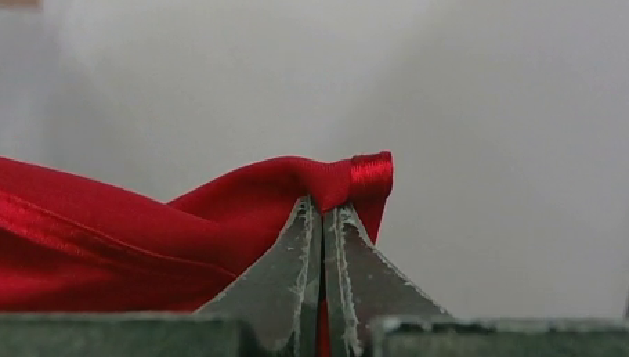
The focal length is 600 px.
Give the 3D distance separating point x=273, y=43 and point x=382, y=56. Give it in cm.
14.0 cm.
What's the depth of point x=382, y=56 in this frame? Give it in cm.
73.5 cm.
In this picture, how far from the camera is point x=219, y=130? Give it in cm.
80.7 cm.
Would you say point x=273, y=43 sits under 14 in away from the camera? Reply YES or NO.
NO.
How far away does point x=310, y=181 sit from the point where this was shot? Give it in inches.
5.5 in.
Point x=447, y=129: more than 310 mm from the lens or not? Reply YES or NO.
YES.
